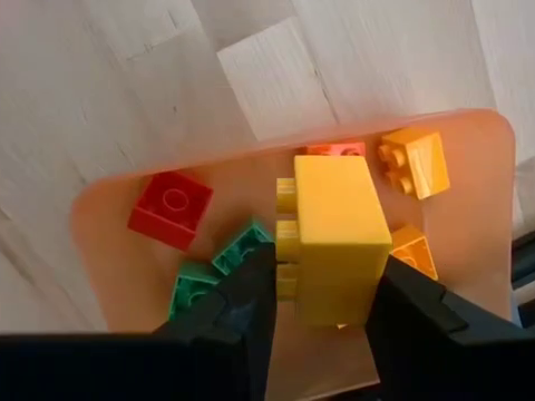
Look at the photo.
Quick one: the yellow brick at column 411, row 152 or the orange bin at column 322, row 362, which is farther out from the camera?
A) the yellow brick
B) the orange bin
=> B
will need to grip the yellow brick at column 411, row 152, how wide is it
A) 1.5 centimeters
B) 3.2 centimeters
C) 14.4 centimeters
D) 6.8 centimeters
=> B
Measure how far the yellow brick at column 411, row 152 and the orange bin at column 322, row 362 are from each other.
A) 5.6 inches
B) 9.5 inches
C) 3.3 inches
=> A
